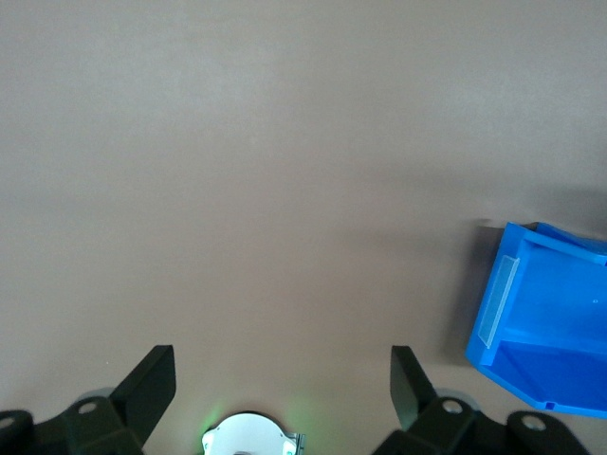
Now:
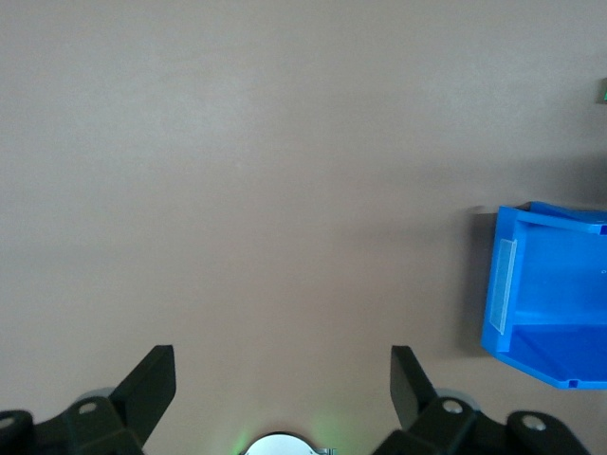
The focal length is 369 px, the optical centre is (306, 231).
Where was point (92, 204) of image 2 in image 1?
[95, 157]
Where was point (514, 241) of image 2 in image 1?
[517, 259]
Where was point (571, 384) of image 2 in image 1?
[548, 406]
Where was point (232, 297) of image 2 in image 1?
[226, 272]
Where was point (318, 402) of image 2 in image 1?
[295, 388]
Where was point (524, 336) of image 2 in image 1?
[509, 352]
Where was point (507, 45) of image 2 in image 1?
[544, 61]
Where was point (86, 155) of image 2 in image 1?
[96, 106]
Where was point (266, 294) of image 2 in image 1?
[261, 275]
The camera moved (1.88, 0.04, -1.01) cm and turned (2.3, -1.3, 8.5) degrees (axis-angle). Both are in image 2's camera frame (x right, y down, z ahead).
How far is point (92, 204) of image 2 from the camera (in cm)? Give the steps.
Match in image 1: (95, 157)
Lens distortion: small
With the camera's turn undone = (95, 157) rotated by (-2.3, 1.3, -8.5) degrees = (100, 204)
Disparity in x = 100 − 92 = 8 px, too small to triangulate
Estimated depth ≈ 60.1 cm
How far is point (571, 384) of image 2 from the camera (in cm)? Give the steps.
Match in image 1: (548, 406)
Lens distortion: small
With the camera's turn undone = (548, 406) rotated by (-2.3, 1.3, -8.5) degrees = (590, 387)
Disparity in x = 590 − 571 = 19 px
Pixels from centre = 590 − 306 = 284 px
Depth = (focal length × move right − pixels from centre × move ahead) / disparity = (369 × 1.88 − 284 × (-1.01)) / 19 = (693.72 − (-286.84)) / 19 = 980.56 / 19 = 51.6 cm
